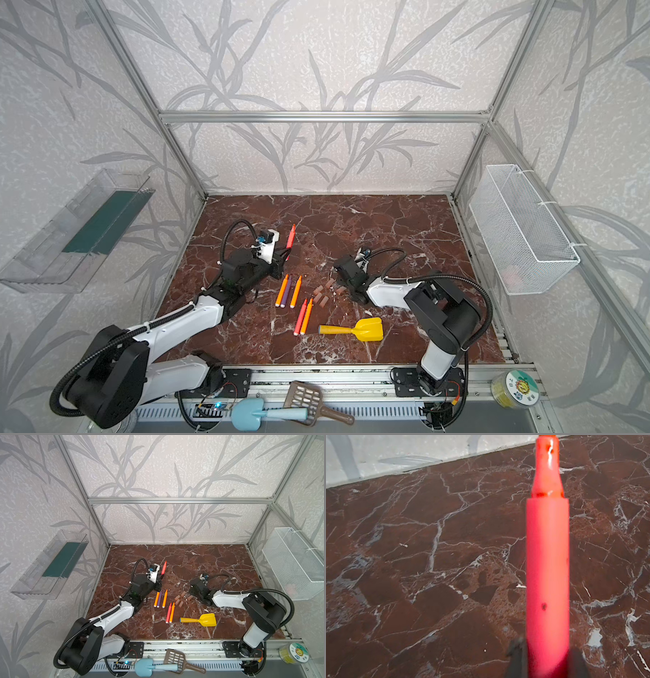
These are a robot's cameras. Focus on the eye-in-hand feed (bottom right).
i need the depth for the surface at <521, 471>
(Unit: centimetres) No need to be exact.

45cm from the camera.

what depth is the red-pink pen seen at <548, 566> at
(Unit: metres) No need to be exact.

It's roughly 0.08m from the lens.

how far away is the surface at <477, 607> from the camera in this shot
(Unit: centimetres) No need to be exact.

The surface at <477, 607> sits about 31cm away.

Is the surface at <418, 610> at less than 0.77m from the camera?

yes

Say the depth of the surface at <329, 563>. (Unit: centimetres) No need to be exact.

36cm or so.

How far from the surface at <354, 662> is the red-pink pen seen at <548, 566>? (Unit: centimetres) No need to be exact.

Around 26cm.

